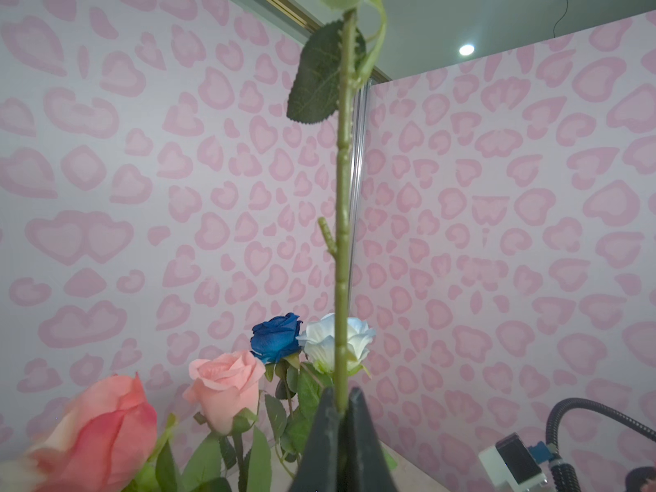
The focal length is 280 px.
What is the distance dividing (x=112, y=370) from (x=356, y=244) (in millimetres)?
622

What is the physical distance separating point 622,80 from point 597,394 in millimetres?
530

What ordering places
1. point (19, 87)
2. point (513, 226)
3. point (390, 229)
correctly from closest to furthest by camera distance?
point (19, 87) < point (513, 226) < point (390, 229)

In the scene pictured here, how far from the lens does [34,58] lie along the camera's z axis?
15.28 inches

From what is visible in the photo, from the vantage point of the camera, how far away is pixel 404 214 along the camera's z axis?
74.7cm

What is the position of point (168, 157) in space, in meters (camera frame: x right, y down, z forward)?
(-0.288, -0.151, 0.513)

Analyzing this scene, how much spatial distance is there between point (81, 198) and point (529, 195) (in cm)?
80.4

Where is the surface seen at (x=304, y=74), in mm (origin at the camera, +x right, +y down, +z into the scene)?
(-9, -61, 105)

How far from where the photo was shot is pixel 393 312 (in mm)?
777

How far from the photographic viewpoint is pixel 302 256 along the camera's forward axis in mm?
755

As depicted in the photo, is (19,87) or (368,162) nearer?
(19,87)

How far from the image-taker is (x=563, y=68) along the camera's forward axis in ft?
1.683

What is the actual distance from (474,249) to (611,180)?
25.9cm

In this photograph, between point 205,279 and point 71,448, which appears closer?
point 71,448

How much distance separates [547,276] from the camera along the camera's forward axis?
53.6 cm

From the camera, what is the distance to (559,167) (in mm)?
521

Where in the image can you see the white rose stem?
[343,212]

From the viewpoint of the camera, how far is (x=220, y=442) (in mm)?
225
